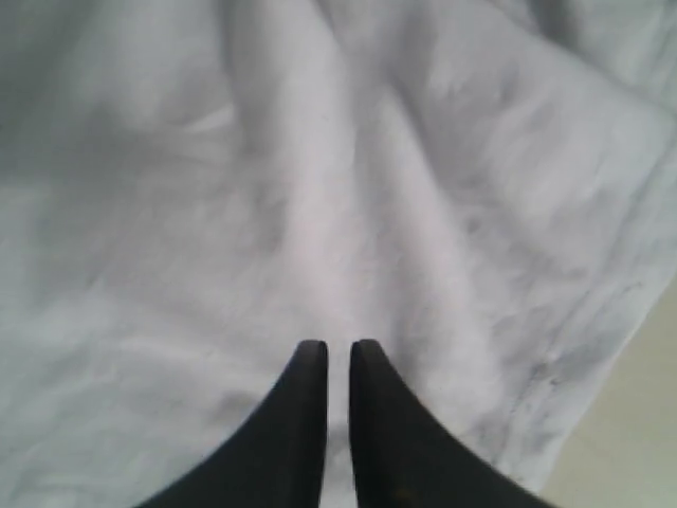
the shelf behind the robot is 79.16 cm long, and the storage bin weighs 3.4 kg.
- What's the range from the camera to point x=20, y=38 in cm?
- About 17.8 centimeters.
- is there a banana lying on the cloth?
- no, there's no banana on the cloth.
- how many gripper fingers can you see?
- there are two gripper fingers in view.
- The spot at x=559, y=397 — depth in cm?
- About 17.8 centimeters.
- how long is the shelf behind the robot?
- the shelf is 79.16 cm long.
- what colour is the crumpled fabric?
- the fabric is a pale greyish white.
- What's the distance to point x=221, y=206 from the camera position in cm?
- About 17.7 centimeters.
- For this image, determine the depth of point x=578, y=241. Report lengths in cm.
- About 18.1 centimeters.
